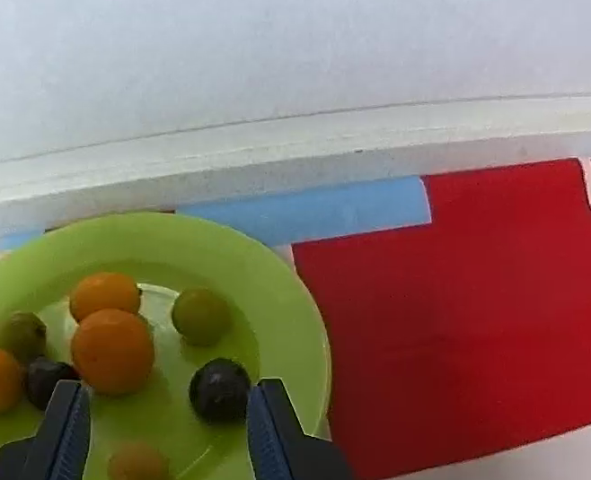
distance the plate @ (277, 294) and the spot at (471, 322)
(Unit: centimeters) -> 10.6 cm
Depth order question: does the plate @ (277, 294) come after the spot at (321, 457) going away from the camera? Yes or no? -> Yes
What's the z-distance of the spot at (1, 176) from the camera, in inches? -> 12.2 in
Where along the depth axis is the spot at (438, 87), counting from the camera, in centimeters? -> 32.9 cm
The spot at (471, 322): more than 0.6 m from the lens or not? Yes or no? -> No
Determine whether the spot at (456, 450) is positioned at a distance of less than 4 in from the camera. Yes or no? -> No
